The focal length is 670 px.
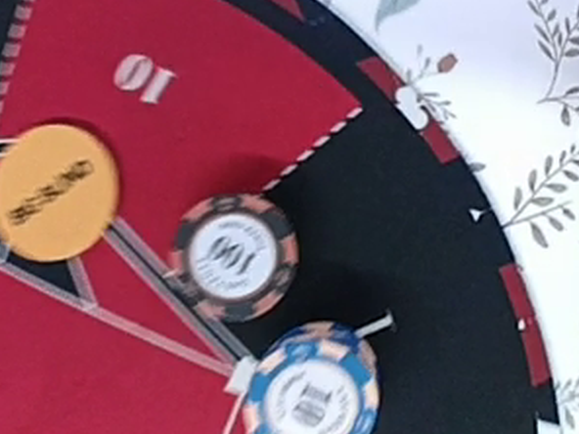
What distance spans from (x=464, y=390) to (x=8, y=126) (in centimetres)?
19.0

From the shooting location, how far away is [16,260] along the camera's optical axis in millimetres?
229

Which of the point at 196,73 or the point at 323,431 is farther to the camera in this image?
the point at 196,73

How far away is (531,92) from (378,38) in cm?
5.9

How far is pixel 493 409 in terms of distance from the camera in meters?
0.220

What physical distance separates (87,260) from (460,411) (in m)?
0.141

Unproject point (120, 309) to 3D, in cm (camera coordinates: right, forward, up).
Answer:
(-5.9, 22.6, -3.2)

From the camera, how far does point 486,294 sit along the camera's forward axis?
22.2 centimetres

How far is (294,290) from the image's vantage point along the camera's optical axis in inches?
8.85

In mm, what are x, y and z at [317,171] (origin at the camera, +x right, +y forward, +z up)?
(10, 227, 16)

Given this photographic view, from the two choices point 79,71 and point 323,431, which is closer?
point 323,431

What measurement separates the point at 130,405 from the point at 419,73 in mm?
156

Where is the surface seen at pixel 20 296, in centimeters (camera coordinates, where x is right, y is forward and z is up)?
(-9.7, 22.8, -2.9)

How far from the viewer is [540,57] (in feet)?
0.752

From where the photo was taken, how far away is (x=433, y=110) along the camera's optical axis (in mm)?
230

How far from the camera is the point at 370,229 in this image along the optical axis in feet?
0.739

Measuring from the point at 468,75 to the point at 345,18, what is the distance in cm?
4.9

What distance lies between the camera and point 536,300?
0.734ft

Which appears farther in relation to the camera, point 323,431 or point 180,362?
point 180,362

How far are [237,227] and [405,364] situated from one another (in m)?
0.074

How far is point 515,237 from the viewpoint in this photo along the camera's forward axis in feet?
0.741
